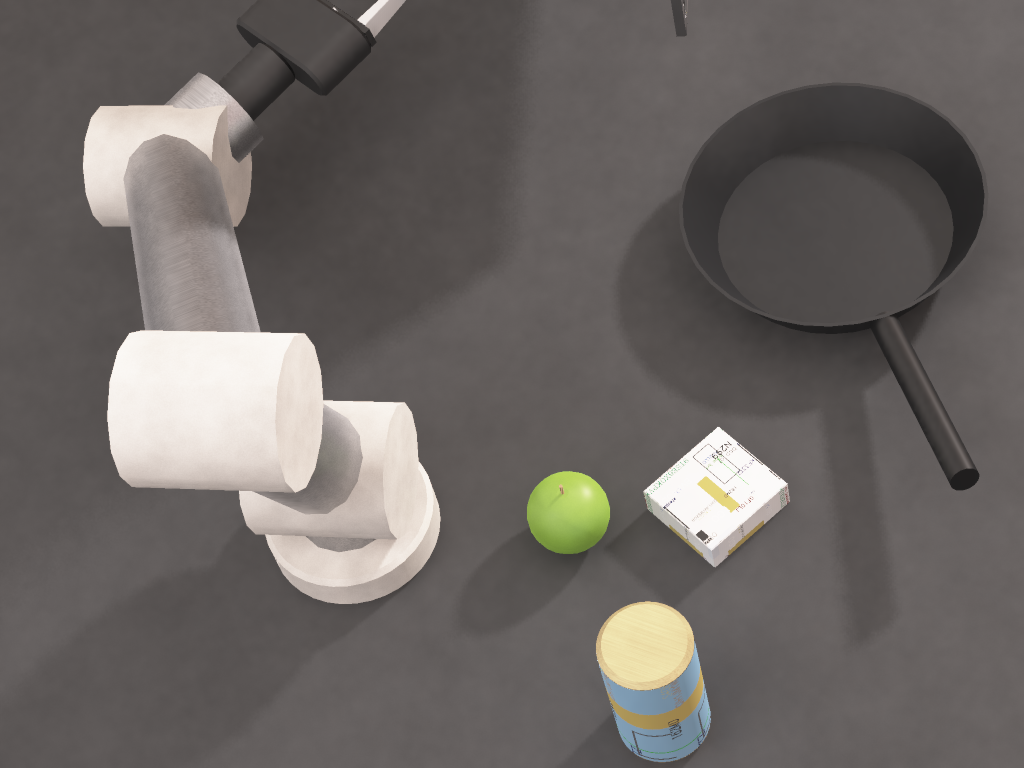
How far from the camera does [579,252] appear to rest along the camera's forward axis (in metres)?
1.91

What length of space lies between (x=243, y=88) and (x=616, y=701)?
24.60 inches

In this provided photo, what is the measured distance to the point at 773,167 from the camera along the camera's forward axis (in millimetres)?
1915

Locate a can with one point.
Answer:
(654, 681)

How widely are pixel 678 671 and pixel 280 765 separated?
32.4 cm

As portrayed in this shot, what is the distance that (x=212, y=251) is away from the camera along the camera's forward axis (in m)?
1.63

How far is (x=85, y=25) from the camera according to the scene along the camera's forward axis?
2.14 meters

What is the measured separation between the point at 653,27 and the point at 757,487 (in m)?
0.49

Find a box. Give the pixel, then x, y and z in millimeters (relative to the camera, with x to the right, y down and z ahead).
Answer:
(716,496), at (150, 83, 1726)

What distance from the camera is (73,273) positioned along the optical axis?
78.03 inches

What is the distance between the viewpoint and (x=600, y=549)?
5.738 ft

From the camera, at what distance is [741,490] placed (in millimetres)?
1725

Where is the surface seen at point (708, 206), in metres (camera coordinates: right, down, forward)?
(0.158, -0.142, 1.886)

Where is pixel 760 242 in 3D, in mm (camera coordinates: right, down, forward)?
(198, -113, 1876)

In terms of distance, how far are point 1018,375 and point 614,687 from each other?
1.412 ft

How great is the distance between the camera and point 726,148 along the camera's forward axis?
189.9 centimetres

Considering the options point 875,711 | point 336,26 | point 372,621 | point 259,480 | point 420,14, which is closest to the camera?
point 259,480

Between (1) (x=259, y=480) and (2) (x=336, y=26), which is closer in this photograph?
(1) (x=259, y=480)
